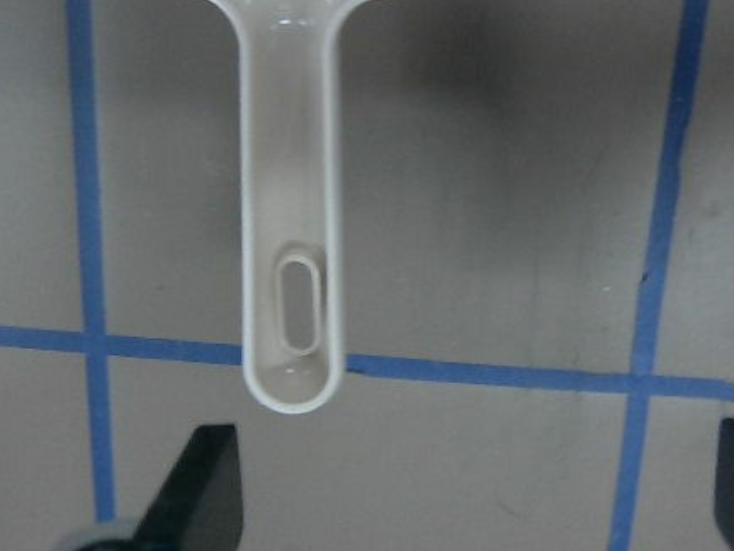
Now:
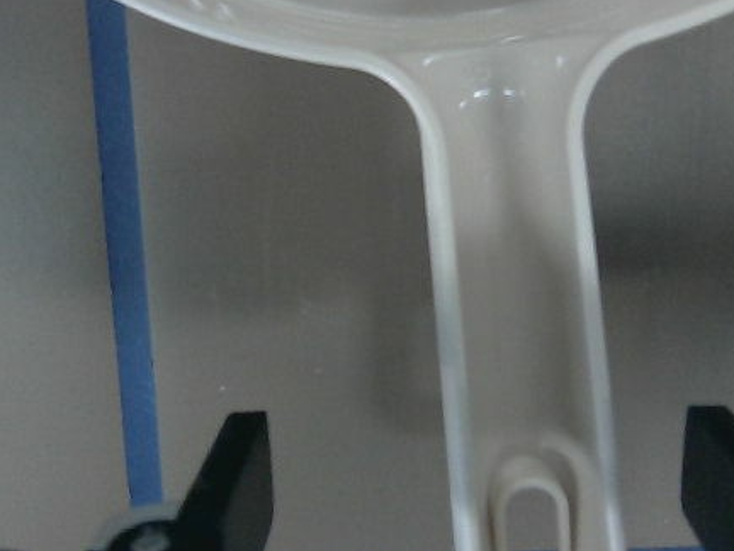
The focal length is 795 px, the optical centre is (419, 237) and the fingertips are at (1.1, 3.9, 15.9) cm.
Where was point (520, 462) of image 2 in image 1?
[293, 249]
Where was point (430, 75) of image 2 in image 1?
[248, 7]
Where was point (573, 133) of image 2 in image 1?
[325, 57]
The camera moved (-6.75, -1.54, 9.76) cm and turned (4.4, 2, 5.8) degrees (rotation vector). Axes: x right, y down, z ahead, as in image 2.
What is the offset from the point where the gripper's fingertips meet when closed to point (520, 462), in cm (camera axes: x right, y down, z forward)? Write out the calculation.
Same point in image 1: (293, 249)
Lens distortion: small
Without the rotation = (293, 249) rotated by (-4.4, -2, -5.8) degrees = (269, 325)
Parallax in x = 269 - 520 = -251 px
Pixels from centre = 269 - 419 = -150 px
Depth = (focal length · move right - pixels from centre · move ahead) / parallax = (795 · (-6.75) - (-150) · 9.76) / (-251) = (-5366.25 - (-1464)) / (-251) = -3902.25 / (-251) = 15.5 cm
Right of the camera = (x - centre x) · depth / focal length = (520 - 419) · 15.5 / 795 = 2.0 cm
Down from the camera = (y - centre y) · depth / focal length = (462 - 237) · 15.5 / 795 = 4.4 cm
Offset = (right, down, depth) - fingertips = (2.0, 4.4, 15.5) - (1.1, 3.9, 15.9) = (0.9, 0.5, -0.4) cm
Is that point where the fingertips would close? yes
